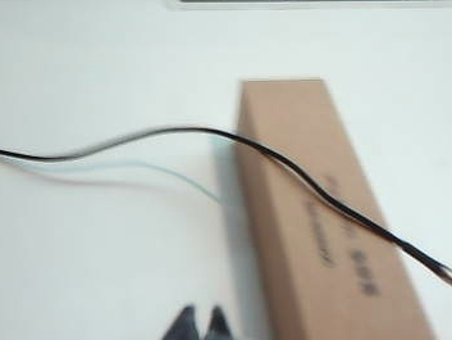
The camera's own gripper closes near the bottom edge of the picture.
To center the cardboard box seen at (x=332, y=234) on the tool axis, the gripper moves 4.9 cm right and 15.1 cm down.
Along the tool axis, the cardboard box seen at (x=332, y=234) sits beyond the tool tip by 18.8 cm.
